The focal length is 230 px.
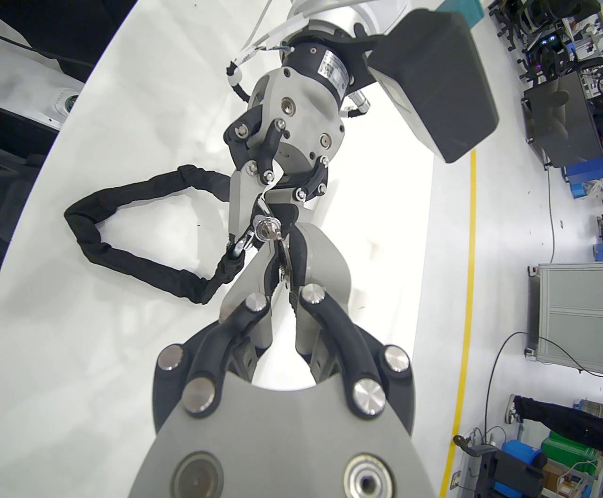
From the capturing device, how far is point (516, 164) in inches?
91.61

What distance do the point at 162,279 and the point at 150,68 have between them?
0.892ft

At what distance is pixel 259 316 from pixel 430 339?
168.3cm

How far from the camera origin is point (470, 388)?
5.118 ft

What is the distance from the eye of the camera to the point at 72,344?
227mm

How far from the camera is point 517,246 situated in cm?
212.4

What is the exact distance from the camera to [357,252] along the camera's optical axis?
34.4cm

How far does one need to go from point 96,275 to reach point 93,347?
0.258 ft

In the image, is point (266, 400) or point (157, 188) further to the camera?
point (157, 188)

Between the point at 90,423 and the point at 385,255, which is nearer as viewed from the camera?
the point at 90,423

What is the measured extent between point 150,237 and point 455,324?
190.9 centimetres

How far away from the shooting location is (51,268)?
0.23 m

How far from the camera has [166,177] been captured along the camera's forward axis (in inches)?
10.17

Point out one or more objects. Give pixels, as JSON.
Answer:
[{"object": "key", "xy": [282, 254]}, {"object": "black chain", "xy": [137, 263]}]

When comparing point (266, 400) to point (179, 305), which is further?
point (179, 305)

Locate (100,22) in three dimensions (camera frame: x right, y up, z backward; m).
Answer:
(-0.373, 0.432, -0.390)

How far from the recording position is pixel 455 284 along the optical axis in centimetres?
155.1

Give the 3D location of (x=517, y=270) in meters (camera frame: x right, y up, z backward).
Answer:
(2.257, -0.281, -2.076)
